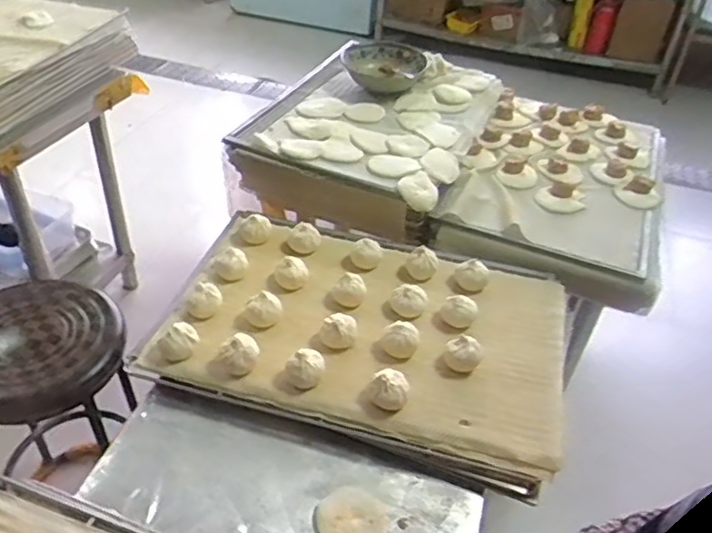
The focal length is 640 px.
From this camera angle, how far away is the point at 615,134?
1571 millimetres

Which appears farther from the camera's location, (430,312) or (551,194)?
(551,194)

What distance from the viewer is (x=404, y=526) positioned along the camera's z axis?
802mm

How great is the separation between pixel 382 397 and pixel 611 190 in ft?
2.640

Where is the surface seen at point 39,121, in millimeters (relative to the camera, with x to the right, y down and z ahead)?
(-749, -344, 1510)

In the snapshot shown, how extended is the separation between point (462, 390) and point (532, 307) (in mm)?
254

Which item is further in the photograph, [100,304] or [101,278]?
[101,278]

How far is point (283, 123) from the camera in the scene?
1326 mm

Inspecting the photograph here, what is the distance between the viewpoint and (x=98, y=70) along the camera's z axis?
65.53 inches

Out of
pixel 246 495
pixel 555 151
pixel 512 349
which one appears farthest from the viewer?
pixel 555 151

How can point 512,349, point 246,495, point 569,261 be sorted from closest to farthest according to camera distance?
point 246,495, point 512,349, point 569,261

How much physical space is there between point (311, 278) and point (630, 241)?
629mm

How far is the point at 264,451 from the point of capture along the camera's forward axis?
87.2 cm

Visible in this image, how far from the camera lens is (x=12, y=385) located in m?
1.077

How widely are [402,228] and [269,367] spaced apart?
16.82 inches

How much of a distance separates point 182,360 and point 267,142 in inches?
20.73

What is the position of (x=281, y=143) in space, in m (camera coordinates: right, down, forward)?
(-0.148, -0.242, 1.262)

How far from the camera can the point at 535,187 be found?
1.370 metres

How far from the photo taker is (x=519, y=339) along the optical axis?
3.363 feet

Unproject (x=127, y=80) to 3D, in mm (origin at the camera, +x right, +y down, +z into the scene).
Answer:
(-613, -499, 1713)

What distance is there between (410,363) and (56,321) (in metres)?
0.688

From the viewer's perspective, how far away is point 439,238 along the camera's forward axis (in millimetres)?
1231

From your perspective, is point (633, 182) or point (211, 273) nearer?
point (211, 273)
